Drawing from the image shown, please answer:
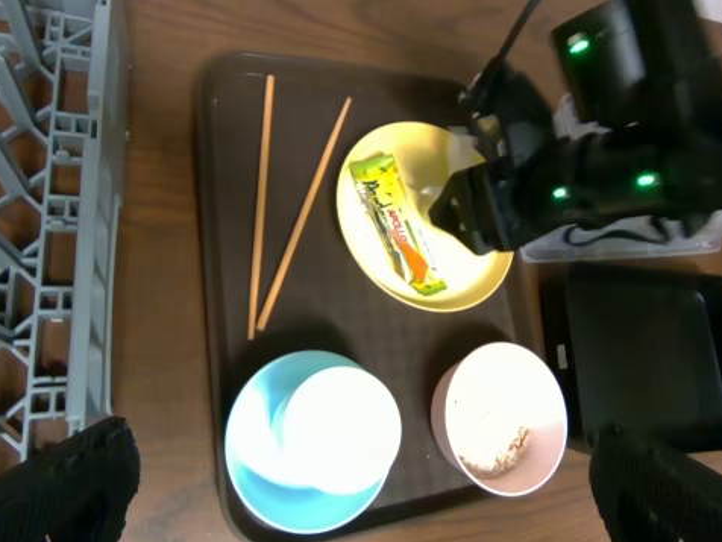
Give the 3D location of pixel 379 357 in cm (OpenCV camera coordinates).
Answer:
(1.6, 7.4, 42.4)

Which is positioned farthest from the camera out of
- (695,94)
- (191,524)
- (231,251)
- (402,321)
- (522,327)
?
(522,327)

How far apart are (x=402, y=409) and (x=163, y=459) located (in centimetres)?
19.1

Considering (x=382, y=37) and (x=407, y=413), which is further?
(x=382, y=37)

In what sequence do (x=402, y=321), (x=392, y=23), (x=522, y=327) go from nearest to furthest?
(x=402, y=321), (x=522, y=327), (x=392, y=23)

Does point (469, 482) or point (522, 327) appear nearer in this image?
point (469, 482)

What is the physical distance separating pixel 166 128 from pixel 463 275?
0.296 meters

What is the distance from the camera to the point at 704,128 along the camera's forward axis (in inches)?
9.56

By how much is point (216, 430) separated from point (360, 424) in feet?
0.373

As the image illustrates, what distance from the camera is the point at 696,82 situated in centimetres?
24.3

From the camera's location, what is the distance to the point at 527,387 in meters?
0.435

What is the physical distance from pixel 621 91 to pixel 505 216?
0.113m

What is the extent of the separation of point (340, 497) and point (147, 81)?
0.371m

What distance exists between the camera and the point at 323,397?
0.316 m

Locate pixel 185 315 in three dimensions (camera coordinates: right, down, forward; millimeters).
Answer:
(-135, 34, 378)

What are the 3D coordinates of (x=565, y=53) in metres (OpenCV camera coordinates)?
(0.113, -0.120, 0.271)

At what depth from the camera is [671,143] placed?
0.827ft

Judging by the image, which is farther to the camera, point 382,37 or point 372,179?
point 382,37

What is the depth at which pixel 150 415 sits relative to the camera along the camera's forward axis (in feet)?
1.152

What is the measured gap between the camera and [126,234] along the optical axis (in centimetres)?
37.8

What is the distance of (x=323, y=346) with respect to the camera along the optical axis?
0.408 meters

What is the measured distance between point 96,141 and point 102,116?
0.068ft

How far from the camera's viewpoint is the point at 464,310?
46.8 centimetres
